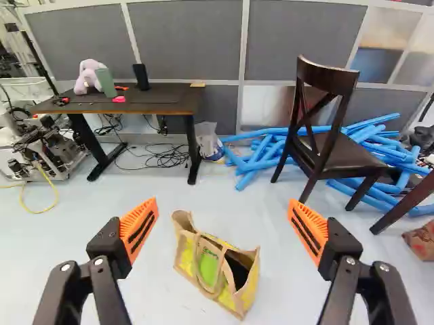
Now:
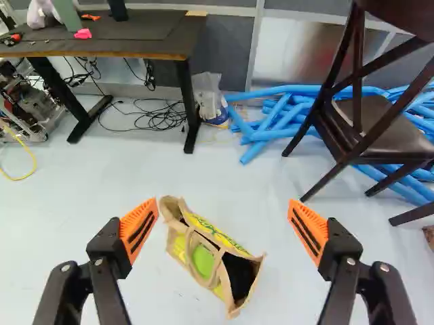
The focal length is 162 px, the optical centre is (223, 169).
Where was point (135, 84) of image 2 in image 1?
[147, 134]
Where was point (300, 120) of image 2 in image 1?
[280, 153]
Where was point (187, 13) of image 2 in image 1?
[191, 85]
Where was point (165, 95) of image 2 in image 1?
[171, 140]
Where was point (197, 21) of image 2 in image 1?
[198, 89]
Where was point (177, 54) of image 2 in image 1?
[186, 111]
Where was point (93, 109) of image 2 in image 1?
[111, 153]
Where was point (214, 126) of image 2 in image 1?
[212, 162]
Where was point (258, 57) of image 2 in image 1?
[243, 110]
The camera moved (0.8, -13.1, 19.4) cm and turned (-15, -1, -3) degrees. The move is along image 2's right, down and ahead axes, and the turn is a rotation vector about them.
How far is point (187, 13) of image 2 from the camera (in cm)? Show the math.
Same point in image 1: (191, 85)
Lens distortion: small
With the camera's turn undone = (191, 85) rotated by (15, 1, 3) degrees = (194, 20)
Shift in x = 194 − 187 = 7 px, too small to triangulate
Depth by eye ≈ 89.2 cm
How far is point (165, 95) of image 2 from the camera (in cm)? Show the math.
Same point in image 1: (171, 140)
Lens distortion: small
With the camera's turn undone = (171, 140) rotated by (15, 1, 3) degrees = (173, 90)
Shift in x = 173 − 165 = 8 px, too small to triangulate
Depth by eye ≈ 148.5 cm
